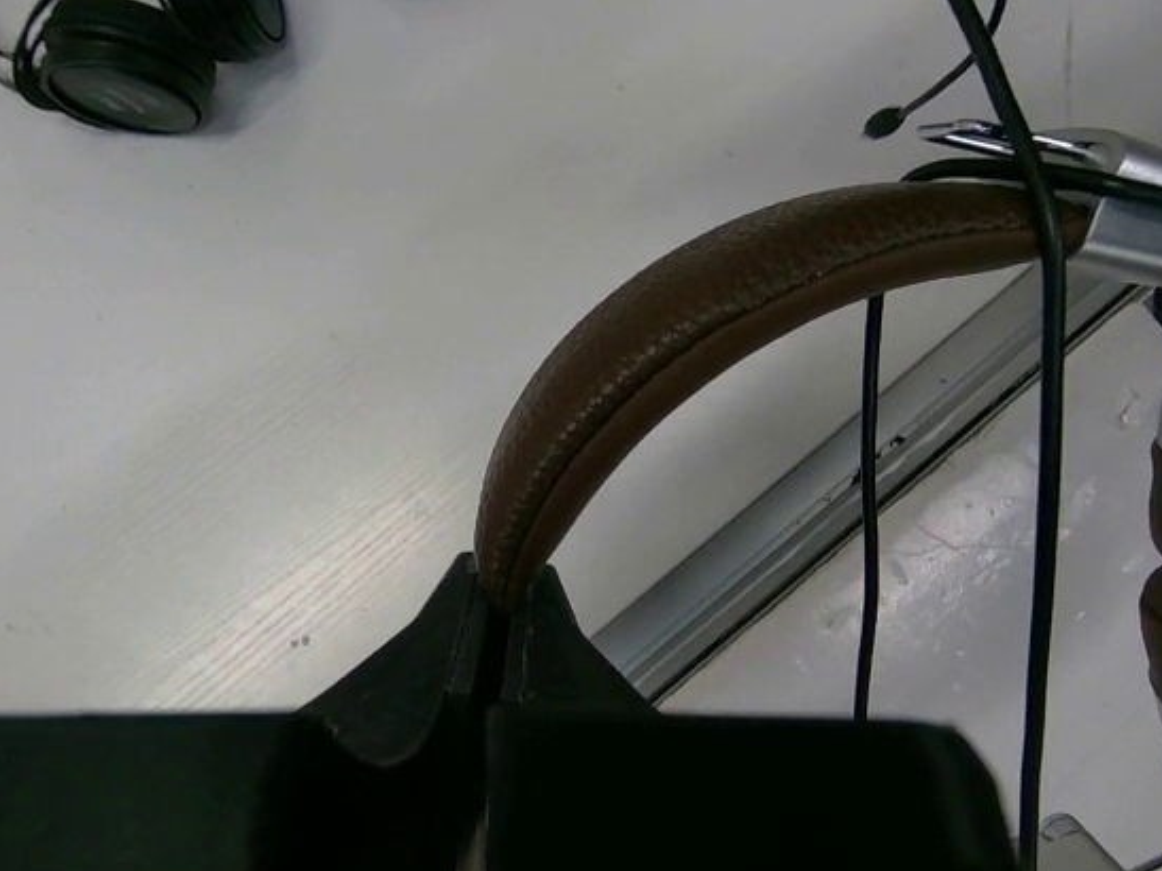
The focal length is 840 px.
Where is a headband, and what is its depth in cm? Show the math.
Position in the image: (712, 304)
Opposite edges: (477, 503), (961, 183)
Apparent size = √((961 - 477)² + (503 - 183)²) = 580 px
Real size ≈ 7.7 cm
Depth = focal length × real size / apparent size = 840 × 7.7 / 580 = 11.2 cm
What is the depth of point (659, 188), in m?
0.40
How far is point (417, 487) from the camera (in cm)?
38.9
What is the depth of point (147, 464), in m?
0.38
